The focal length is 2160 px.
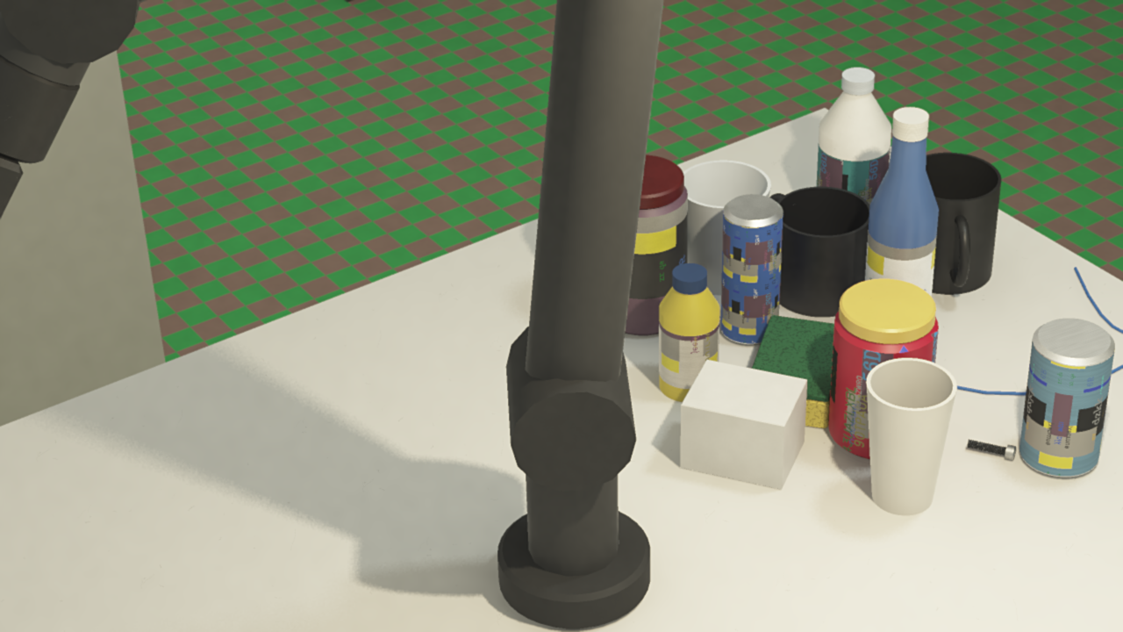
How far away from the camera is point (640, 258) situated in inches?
76.25

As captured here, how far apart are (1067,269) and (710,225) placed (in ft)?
1.17

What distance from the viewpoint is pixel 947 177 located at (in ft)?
6.77

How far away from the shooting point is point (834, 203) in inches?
80.21

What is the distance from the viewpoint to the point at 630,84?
143.1 centimetres

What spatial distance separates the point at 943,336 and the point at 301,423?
0.59 metres

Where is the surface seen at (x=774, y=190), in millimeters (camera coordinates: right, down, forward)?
(217, -127, 2199)

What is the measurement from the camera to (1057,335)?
5.782 feet

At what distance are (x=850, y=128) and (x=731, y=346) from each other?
23.8cm

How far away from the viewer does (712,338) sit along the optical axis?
1876 mm

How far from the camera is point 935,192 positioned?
6.798 feet

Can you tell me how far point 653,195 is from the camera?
1.91 m

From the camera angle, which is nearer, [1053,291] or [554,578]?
[554,578]

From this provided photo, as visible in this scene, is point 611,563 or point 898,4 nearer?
point 611,563

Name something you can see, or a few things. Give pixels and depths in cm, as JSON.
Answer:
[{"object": "mug", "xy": [821, 257], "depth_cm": 197.2}]

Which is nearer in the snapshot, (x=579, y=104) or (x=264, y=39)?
(x=579, y=104)

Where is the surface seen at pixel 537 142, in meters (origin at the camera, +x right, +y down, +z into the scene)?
(-0.041, -0.293, 3.658)

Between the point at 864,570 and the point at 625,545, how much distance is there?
0.633 feet
